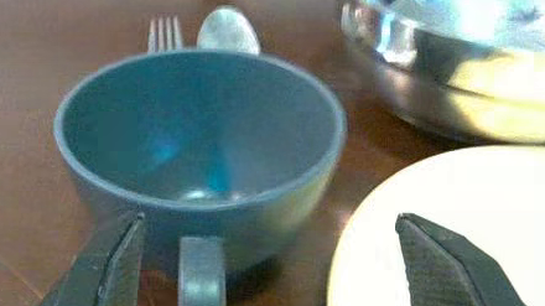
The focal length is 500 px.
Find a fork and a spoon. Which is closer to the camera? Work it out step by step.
Fork: pixel (165, 37), depth ≈ 38.6 cm
Spoon: pixel (226, 29), depth ≈ 32.2 cm
Compare the depths: 32.2 < 38.6
Closer to the camera: spoon
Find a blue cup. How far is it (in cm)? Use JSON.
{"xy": [218, 145], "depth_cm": 24.0}
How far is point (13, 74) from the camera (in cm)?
34.4
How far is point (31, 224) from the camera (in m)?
0.233
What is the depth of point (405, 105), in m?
0.266
